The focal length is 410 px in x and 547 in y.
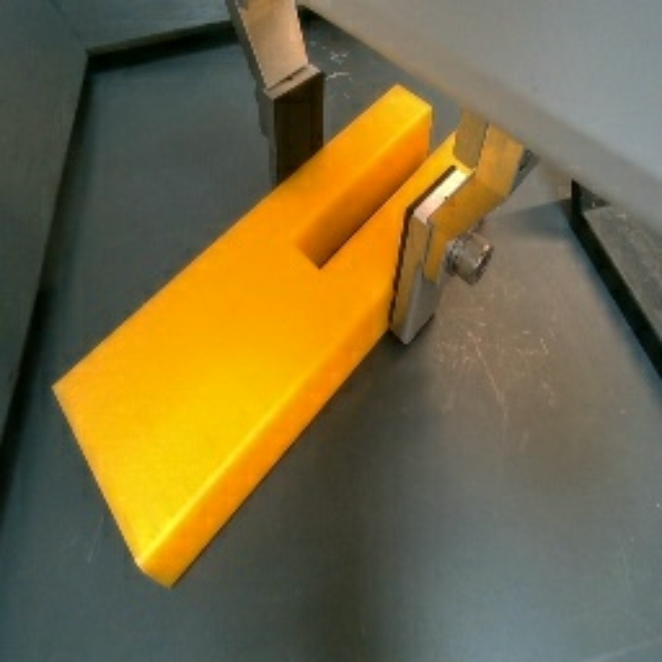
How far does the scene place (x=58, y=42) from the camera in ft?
0.662

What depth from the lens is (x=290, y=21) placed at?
0.427 feet

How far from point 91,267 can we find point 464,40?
6.04 inches

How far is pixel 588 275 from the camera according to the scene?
0.481ft

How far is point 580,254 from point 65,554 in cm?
18.7

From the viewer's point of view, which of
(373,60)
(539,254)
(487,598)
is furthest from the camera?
(373,60)

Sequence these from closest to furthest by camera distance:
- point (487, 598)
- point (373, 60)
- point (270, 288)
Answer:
point (487, 598) → point (270, 288) → point (373, 60)

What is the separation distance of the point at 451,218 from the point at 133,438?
0.305 feet

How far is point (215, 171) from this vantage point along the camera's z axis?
7.20 inches

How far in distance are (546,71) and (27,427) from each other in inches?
6.14

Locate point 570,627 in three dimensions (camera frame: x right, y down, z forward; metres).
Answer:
(0.061, 0.055, 0.100)

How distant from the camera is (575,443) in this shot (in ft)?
0.392

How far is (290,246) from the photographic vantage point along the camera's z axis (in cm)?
13.3

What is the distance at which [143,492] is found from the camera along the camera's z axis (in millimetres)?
99

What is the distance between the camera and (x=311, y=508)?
116 mm

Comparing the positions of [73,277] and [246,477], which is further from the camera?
[73,277]

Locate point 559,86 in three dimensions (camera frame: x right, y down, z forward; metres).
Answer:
(0.031, -0.024, 0.052)

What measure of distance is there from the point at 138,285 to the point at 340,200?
3.18 inches

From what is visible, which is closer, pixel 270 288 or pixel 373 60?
pixel 270 288

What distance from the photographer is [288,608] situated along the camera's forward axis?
0.105 meters

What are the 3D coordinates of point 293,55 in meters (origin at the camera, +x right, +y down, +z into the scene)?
(-0.010, -0.070, 0.134)

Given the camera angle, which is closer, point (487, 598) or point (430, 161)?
point (487, 598)

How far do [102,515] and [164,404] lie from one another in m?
0.035
